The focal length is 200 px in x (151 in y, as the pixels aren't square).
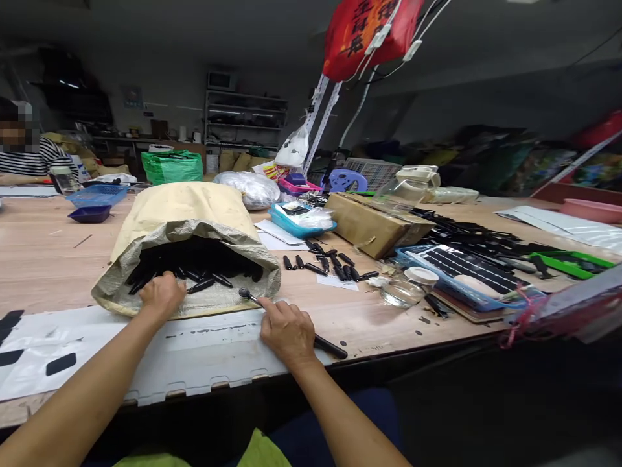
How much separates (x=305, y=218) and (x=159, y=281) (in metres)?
0.616

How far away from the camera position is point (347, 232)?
0.911 m

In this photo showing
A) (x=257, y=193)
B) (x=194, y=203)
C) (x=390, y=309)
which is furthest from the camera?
(x=257, y=193)

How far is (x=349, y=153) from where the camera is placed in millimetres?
4850

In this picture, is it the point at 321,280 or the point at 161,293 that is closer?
the point at 161,293

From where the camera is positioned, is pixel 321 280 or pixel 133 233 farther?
pixel 321 280

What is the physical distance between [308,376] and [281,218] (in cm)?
65.0

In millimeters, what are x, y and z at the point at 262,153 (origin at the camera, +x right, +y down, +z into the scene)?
(-830, -1912, 3570)

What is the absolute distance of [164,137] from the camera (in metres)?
3.389

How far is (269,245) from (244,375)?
1.589ft

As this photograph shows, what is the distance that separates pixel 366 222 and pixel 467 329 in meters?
0.426

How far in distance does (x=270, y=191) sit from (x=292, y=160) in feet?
1.408

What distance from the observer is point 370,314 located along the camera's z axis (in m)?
0.564

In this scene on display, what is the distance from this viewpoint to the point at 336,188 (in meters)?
1.969

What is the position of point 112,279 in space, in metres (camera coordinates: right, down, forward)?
(-0.397, 0.130, 0.306)

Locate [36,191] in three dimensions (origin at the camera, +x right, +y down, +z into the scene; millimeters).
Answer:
(-1377, -295, 609)

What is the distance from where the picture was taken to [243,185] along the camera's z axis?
92.1 centimetres

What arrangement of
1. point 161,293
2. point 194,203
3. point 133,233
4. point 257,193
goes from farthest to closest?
point 257,193 > point 194,203 > point 133,233 > point 161,293

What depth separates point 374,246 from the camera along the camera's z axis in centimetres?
81.7

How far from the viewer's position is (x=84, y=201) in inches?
23.07

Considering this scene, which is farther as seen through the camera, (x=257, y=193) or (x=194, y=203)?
(x=257, y=193)

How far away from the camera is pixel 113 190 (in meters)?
0.767

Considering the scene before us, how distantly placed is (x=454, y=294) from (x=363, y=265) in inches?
8.47
